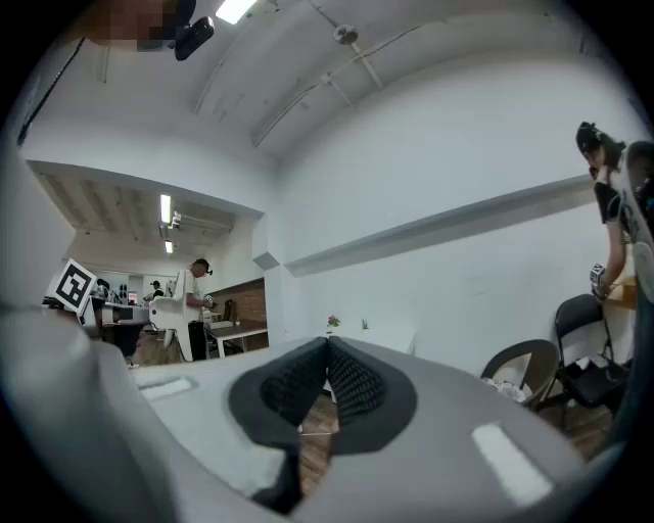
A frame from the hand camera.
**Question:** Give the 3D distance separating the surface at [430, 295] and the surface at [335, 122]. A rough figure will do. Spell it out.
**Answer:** two hundred six centimetres

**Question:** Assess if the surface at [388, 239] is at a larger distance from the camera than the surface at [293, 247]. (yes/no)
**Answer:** no

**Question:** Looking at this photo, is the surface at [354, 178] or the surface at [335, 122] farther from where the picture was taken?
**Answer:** the surface at [335, 122]

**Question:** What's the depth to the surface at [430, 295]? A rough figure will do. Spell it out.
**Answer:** ninety-three centimetres

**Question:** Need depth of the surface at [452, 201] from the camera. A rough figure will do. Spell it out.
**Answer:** seventy-five centimetres

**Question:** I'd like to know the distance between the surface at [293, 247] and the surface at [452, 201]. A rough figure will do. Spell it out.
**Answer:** one hundred forty-four centimetres

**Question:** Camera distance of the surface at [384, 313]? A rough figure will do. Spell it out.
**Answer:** one hundred twelve centimetres

